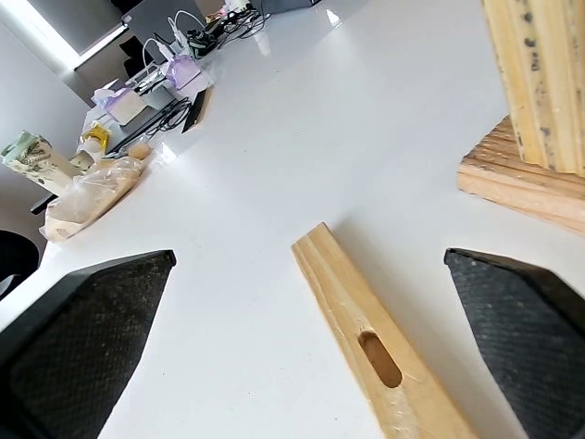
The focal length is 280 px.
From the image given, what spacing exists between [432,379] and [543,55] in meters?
0.154

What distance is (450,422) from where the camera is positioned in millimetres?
108

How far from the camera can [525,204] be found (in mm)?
165

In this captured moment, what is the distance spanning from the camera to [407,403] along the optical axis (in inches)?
4.67

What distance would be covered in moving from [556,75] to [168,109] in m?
0.841

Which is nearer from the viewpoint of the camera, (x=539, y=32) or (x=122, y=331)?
(x=122, y=331)

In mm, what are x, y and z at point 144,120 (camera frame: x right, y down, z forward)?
(-410, -273, 815)

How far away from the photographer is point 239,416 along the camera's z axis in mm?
177

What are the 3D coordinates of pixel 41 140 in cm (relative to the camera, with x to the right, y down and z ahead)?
(-50.2, -15.7, 58.4)

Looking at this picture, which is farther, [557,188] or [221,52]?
[221,52]

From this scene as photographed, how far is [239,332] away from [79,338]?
0.585 feet

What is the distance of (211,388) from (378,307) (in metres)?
0.139

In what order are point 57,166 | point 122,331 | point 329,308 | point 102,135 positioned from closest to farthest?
point 122,331, point 329,308, point 57,166, point 102,135

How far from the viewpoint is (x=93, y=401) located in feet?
0.195

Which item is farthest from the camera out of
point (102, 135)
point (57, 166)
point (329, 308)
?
point (102, 135)

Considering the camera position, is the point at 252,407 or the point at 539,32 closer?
the point at 539,32

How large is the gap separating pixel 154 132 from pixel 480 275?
33.01 inches

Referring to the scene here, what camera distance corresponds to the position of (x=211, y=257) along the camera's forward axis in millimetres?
306

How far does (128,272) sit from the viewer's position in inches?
2.99

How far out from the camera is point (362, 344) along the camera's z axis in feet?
0.485

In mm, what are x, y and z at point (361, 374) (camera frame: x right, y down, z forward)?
(35, 79, 137)

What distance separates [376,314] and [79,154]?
31.11 inches

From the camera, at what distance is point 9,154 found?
1.885ft
